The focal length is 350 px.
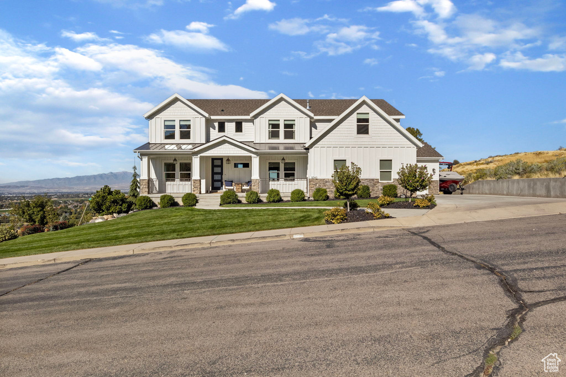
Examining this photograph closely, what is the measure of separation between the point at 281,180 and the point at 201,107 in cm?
1031

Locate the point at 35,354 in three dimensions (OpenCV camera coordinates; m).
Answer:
(-3.52, 2.35, 5.03)

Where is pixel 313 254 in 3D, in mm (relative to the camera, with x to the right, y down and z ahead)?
(842, 1805, 9727)

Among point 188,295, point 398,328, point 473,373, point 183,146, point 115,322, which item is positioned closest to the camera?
point 473,373

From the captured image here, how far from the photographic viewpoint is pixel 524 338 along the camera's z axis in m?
4.41

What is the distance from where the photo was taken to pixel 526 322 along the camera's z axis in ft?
15.8

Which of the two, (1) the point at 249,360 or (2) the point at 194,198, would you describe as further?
(2) the point at 194,198

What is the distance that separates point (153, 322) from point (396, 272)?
15.6 feet

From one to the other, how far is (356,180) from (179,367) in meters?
13.5

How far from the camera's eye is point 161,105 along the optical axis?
1109 inches

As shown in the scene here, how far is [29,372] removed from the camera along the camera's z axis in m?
4.52

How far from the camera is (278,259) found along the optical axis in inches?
366

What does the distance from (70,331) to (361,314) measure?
15.3 ft

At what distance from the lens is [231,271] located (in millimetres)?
8445

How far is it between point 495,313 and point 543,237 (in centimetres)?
599

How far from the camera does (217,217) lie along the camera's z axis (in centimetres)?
1825

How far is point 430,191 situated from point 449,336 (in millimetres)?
25092

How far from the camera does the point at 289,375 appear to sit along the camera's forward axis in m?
4.00

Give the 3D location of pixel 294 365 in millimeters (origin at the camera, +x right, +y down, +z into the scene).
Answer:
(134, 2092, 4191)

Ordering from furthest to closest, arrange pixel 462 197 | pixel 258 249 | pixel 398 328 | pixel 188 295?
pixel 462 197
pixel 258 249
pixel 188 295
pixel 398 328

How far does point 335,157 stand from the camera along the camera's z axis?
1016 inches

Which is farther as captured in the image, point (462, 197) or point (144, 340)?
point (462, 197)
